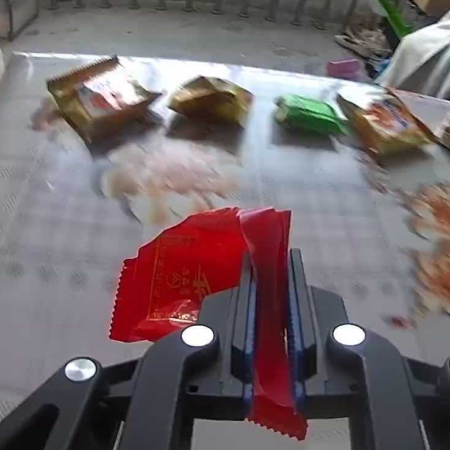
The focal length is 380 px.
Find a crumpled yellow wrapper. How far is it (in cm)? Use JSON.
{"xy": [211, 99], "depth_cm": 40.4}
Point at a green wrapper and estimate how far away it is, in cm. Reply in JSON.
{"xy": [309, 116], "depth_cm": 42.3}
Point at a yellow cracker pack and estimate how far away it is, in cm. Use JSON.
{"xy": [100, 102], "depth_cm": 38.1}
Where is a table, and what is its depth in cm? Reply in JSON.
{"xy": [143, 227], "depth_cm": 29.9}
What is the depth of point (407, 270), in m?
0.312
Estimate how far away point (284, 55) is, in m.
1.748
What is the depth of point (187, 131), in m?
0.399
